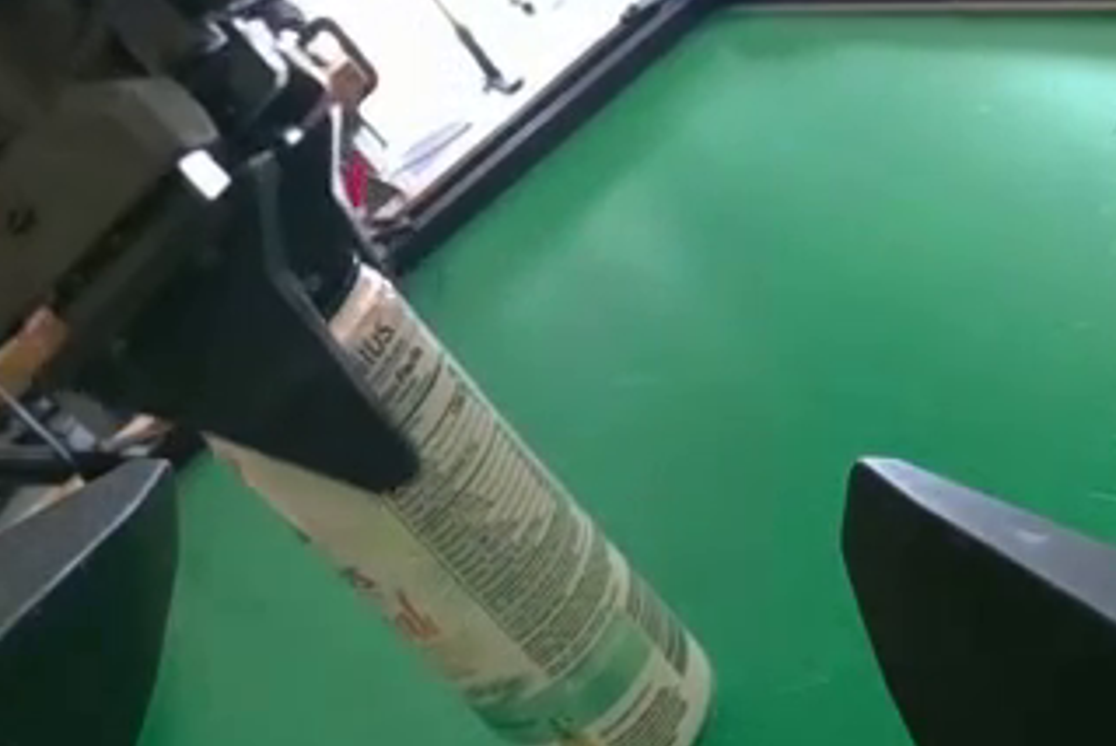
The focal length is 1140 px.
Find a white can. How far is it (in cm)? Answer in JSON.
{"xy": [474, 555], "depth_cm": 27.2}
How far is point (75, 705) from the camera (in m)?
0.083
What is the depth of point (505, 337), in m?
0.593
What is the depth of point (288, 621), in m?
0.511
